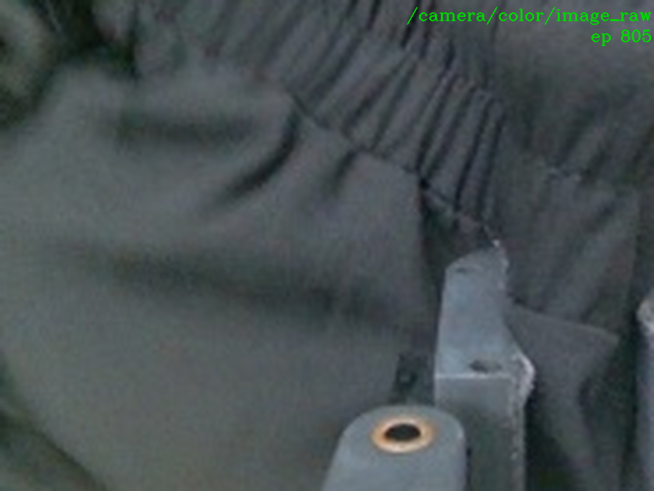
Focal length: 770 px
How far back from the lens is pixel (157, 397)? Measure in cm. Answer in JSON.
{"estimate_cm": 14.5}
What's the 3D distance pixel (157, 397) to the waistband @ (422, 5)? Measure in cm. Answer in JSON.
{"estimate_cm": 8.5}
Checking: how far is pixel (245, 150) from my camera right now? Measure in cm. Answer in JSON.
{"estimate_cm": 16.0}
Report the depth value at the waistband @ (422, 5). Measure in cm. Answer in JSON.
{"estimate_cm": 13.9}
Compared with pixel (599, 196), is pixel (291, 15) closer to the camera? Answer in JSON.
{"estimate": false}
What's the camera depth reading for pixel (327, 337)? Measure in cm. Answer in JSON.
{"estimate_cm": 14.2}
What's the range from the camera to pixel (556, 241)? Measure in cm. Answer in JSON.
{"estimate_cm": 9.8}
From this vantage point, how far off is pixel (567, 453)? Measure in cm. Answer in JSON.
{"estimate_cm": 8.7}
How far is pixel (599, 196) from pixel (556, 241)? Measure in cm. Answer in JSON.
{"estimate_cm": 0.8}
